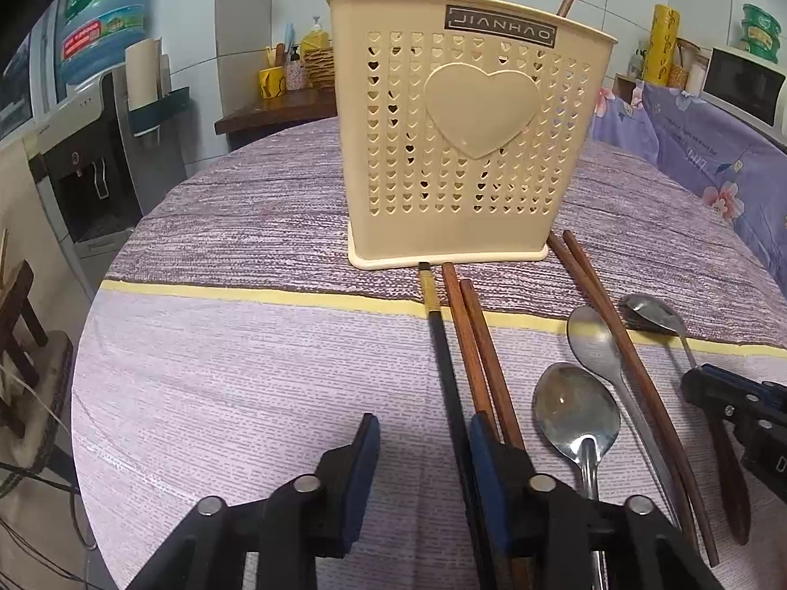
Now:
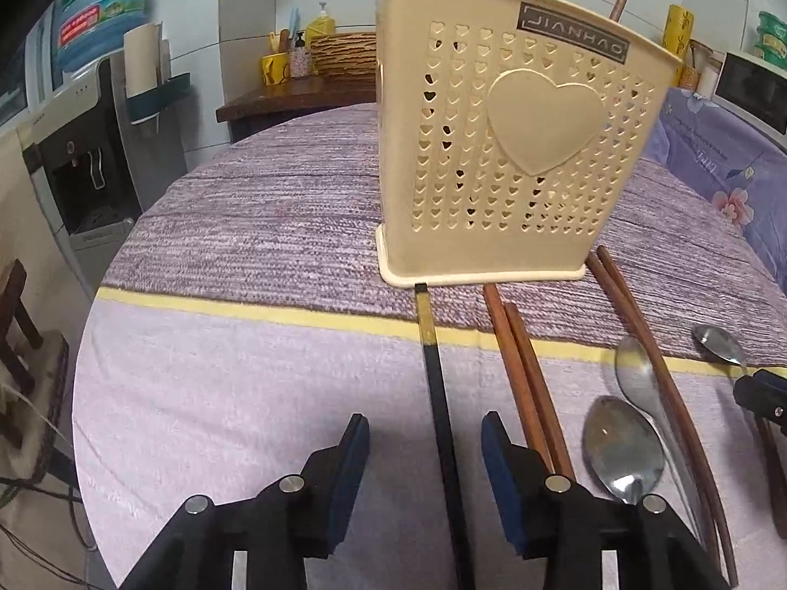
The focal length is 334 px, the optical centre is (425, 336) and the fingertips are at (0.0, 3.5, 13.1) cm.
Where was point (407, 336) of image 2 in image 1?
[368, 310]
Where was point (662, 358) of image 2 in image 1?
[625, 330]
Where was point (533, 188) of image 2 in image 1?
[480, 171]
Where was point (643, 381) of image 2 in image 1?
[602, 351]
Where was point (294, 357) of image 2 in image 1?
[267, 329]
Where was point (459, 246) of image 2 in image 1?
[417, 229]
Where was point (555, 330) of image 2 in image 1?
[511, 303]
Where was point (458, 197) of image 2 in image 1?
[410, 183]
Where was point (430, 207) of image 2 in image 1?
[385, 194]
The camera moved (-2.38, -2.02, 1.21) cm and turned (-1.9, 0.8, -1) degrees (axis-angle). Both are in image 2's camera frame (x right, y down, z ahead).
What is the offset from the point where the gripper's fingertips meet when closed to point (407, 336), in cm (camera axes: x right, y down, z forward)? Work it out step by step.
In image 1: (368, 310)
Lens distortion: small
Without the rotation = (368, 310) rotated by (1.9, -0.8, 1) degrees = (364, 298)
Disparity in x = 364 − 407 = -43 px
Pixels from centre = 364 − 425 = -61 px
Depth = (focal length × move right − pixels from centre × move ahead) ÷ disparity = (334 × (-2.38) − (-61) × 1.21) ÷ (-43) = (-794.92 − (-73.81)) ÷ (-43) = -721.11 ÷ (-43) = 16.8 cm
Right of the camera = (x − centre x) × depth ÷ focal length = (407 − 425) × 16.8 ÷ 334 = -0.9 cm
Down from the camera = (y − centre y) × depth ÷ focal length = (336 − 336) × 16.8 ÷ 334 = 0.0 cm
Offset = (right, down, depth) − fingertips = (-0.9, 0.0, 16.8) − (0.0, 3.5, 13.1) = (-0.9, -3.5, 3.7) cm
Between the fingers? no
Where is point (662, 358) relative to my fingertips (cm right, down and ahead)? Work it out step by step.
In image 1: (625, 330)
Lens distortion: too large to triangulate
Estimated depth ≈ 15.4 cm
Right of the camera ≈ 13.4 cm
Down from the camera ≈ 1.2 cm
Offset = (right, down, depth) − fingertips = (13.4, 1.2, 15.4) − (0.0, 3.5, 13.1) = (13.4, -2.3, 2.3) cm
Between the fingers? no
